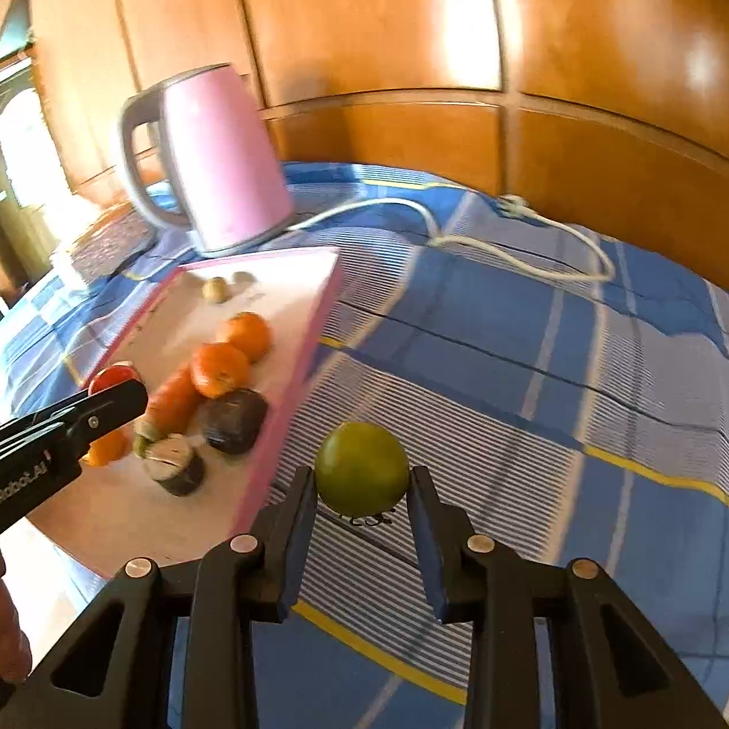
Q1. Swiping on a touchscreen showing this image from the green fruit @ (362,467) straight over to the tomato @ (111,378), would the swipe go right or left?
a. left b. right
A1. a. left

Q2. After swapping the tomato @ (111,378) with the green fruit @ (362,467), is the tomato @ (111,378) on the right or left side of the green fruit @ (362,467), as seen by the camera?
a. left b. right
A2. b. right

